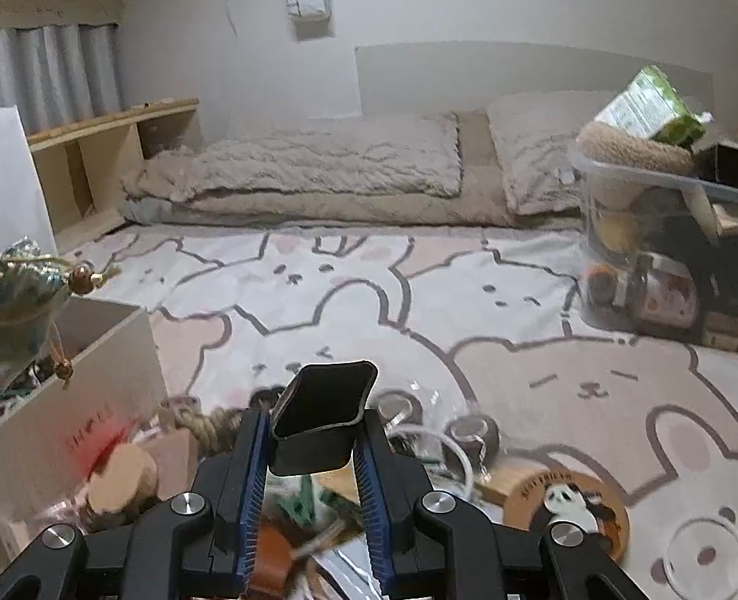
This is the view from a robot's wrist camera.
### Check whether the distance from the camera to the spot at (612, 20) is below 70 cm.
No

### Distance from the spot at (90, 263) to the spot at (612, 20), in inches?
59.9 in

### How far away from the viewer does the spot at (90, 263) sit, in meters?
0.766 m

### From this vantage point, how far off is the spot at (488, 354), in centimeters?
46.5 cm

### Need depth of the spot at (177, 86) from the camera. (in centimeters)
126.4 cm

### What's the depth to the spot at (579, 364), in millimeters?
433 mm

